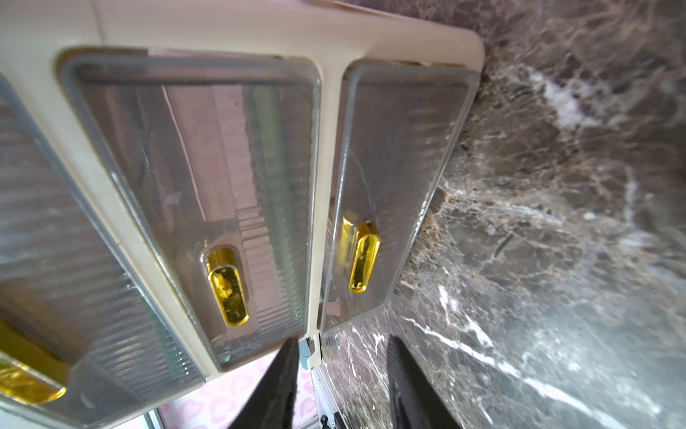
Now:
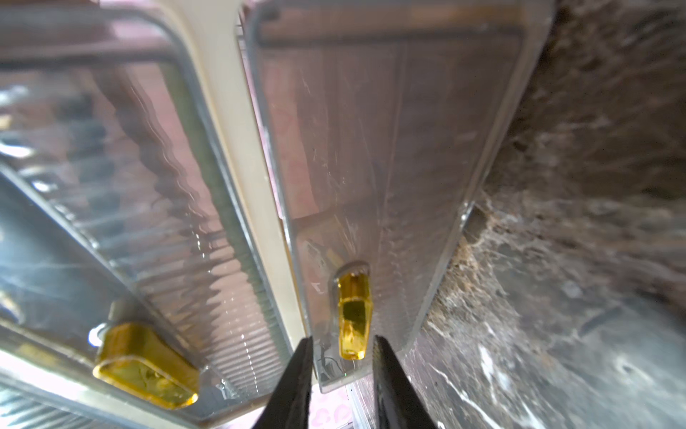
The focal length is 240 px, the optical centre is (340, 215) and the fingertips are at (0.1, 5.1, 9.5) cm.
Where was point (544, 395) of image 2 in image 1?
[477, 303]
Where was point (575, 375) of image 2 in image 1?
[493, 282]
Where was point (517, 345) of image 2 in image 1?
[462, 275]
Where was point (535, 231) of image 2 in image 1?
[472, 198]
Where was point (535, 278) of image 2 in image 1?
[472, 228]
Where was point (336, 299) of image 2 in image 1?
[354, 241]
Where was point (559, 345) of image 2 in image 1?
[485, 266]
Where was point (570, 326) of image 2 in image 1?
[490, 252]
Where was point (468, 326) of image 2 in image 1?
[431, 274]
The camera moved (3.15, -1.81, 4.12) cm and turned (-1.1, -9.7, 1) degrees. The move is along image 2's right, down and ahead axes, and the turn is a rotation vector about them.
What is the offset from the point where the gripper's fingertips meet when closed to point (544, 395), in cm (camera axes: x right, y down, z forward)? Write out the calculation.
Same point in image 1: (477, 303)
Lens distortion: small
With the camera's turn undone = (477, 303) rotated by (1.1, 9.7, -1) degrees = (538, 305)
Parallax in y = 305 − 395 = -90 px
Pixels from centre = 305 − 215 = 90 px
Depth = (focal length × move down − pixels from centre × move ahead) ÷ parallax = (240 × (-1.81) − 90 × 4.12) ÷ (-90) = (-434.4 − 370.8) ÷ (-90) = -805.2 ÷ (-90) = 8.9 cm
Right of the camera ≈ 7.6 cm
Down from the camera ≈ 6.3 cm
From the fingertips = (right, down, depth) − fingertips = (7.6, 6.3, 8.9) − (0.1, 5.1, 9.5) = (7.5, 1.2, -0.6) cm
Between the fingers? no
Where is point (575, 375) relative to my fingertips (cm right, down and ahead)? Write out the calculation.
Same point in image 1: (493, 282)
Lens distortion: small
With the camera's turn undone = (493, 282) rotated by (1.1, 9.7, -1) degrees = (558, 283)
Parallax in y = 283 − 375 = -92 px
Pixels from centre = 283 − 215 = 68 px
Depth = (focal length × move down − pixels from centre × move ahead) ÷ parallax = (240 × (-1.81) − 68 × 4.12) ÷ (-92) = (-434.4 − 280.16) ÷ (-92) = -714.56 ÷ (-92) = 7.8 cm
Right of the camera ≈ 7.6 cm
Down from the camera ≈ 4.8 cm
From the fingertips = (right, down, depth) − fingertips = (7.6, 4.8, 7.8) − (0.1, 5.1, 9.5) = (7.5, -0.3, -1.7) cm
Between the fingers? no
